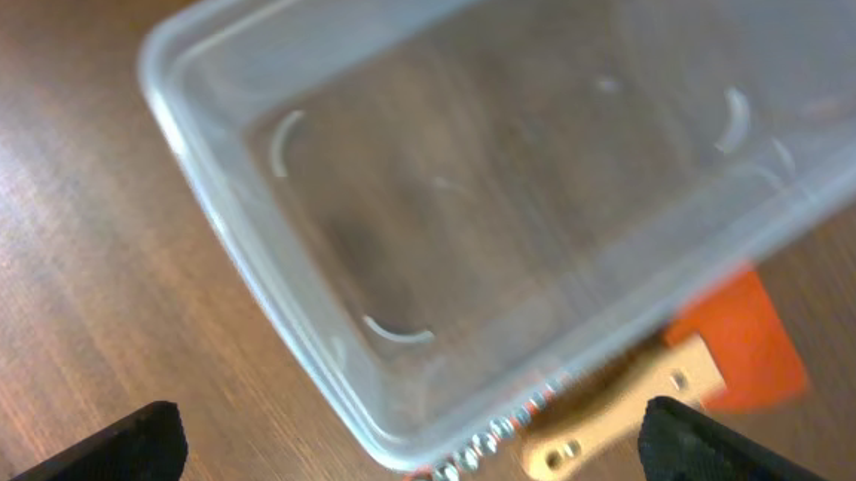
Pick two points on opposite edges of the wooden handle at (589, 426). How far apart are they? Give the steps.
Physical span: about 12.8 cm
Edge pixels: (524, 465), (710, 357)
Apparent span = sqrt((710 - 524)^2 + (465 - 357)^2) = 215 px
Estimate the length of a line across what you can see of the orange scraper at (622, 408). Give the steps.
Physical span: about 18.1 cm
Edge pixels: (523, 459), (782, 327)
Apparent span = sqrt((782 - 523)^2 + (459 - 327)^2) = 291 px
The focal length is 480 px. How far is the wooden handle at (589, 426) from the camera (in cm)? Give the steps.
Distance = focal length * physical span / apparent span = 480 * 12.8 / 215 = 28.6 cm
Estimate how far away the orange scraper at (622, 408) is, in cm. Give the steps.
Distance = focal length * physical span / apparent span = 480 * 18.1 / 291 = 29.9 cm
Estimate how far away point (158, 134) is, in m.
0.261
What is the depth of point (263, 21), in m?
0.269
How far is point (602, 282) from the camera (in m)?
0.294
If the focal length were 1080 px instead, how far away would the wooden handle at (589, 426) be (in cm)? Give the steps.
Distance = focal length * physical span / apparent span = 1080 * 12.8 / 215 = 64.3 cm
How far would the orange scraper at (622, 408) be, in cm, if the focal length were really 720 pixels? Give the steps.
Distance = focal length * physical span / apparent span = 720 * 18.1 / 291 = 44.8 cm
